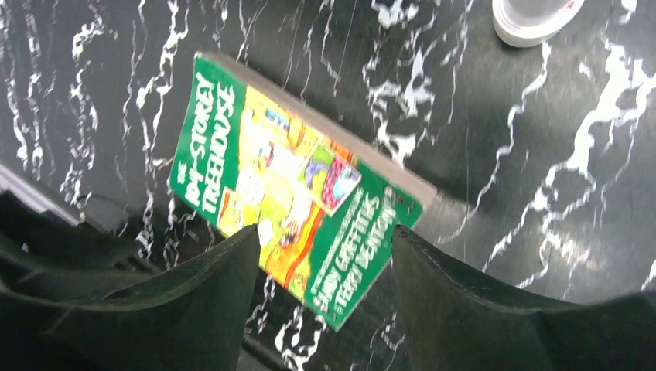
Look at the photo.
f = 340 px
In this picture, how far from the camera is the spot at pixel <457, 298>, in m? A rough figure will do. Close to 0.07 m.
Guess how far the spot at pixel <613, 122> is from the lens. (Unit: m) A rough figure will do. Estimated at 0.17 m.
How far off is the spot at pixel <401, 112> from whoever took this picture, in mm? The depth is 220 mm.
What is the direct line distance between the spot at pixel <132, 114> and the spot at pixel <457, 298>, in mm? Looks like 366 mm.
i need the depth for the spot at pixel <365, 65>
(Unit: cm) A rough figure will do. Close to 22 cm.
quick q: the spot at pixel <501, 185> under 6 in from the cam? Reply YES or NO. NO
